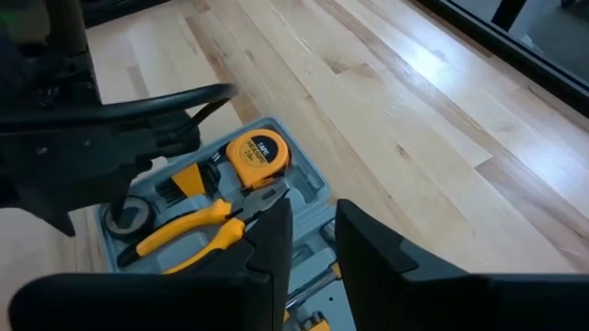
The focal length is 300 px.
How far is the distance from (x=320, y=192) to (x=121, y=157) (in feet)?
0.55

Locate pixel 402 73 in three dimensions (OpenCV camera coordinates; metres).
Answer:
(0.140, -0.119, 0.389)

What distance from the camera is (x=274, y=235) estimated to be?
3.01 inches

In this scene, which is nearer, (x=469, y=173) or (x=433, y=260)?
(x=433, y=260)

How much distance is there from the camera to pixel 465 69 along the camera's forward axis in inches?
15.07

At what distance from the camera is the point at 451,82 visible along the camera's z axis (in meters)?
0.37

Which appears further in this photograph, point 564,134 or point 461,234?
point 564,134

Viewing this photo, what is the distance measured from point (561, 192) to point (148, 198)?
401 mm

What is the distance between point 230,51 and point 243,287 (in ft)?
1.49

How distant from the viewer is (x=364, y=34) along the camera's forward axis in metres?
0.44

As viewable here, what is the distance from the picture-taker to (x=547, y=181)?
0.29 m

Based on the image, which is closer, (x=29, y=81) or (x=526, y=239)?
(x=29, y=81)

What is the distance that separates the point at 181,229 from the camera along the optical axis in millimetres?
271

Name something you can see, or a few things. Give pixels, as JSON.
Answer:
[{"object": "ring", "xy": [126, 214]}]

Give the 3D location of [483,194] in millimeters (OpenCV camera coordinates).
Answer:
(184, 29, 291)

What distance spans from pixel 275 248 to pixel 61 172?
0.486 feet

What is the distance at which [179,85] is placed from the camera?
1.345 ft

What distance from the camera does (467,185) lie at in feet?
0.97
